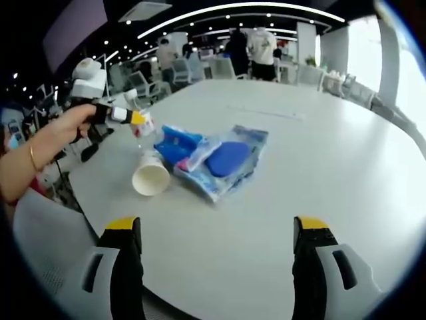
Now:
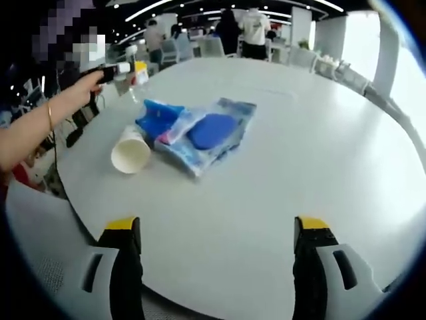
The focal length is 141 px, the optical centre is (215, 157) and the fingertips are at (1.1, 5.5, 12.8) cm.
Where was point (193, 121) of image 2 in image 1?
[211, 149]
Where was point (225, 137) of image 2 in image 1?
[240, 165]
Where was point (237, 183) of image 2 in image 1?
[251, 208]
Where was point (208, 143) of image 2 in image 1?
[224, 171]
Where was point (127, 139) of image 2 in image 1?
[148, 164]
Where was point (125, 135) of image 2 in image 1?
[145, 160]
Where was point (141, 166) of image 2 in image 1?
[161, 190]
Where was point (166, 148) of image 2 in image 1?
[185, 175]
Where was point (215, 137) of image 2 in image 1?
[231, 164]
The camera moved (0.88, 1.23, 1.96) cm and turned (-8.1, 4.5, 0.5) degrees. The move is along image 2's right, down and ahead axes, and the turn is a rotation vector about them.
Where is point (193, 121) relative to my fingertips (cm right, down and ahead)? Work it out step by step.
In image 1: (211, 149)
Lens distortion: small
Without the rotation = (211, 149) rotated by (8.1, -4.5, -0.5) degrees = (200, 129)
Disparity in y = 129 − 121 = 8 px, too small to triangulate
Estimated depth ≈ 24.0 cm
Right of the camera ≈ -3.9 cm
Down from the camera ≈ -6.3 cm
Offset = (right, down, depth) − fingertips = (-3.9, -6.3, 24.0) − (1.1, 5.5, 12.8) = (-5.0, -11.8, 11.2) cm
Would closing now pinch that exact spot? no
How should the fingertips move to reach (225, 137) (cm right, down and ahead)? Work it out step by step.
In image 1: (240, 165)
Lens distortion: small
Without the rotation = (240, 165) rotated by (8.1, -4.5, -0.5) degrees = (229, 145)
Disparity in y = 145 − 137 = 8 px, too small to triangulate
Estimated depth ≈ 26.2 cm
Right of the camera = (x − centre x) × depth ÷ focal length = (225 − 215) × 26.2 ÷ 141 = 1.9 cm
Down from the camera = (y − centre y) × depth ÷ focal length = (137 − 157) × 26.2 ÷ 141 = -3.7 cm
Offset = (right, down, depth) − fingertips = (1.9, -3.7, 26.2) − (1.1, 5.5, 12.8) = (0.8, -9.2, 13.4) cm
Would closing now pinch that exact spot? no
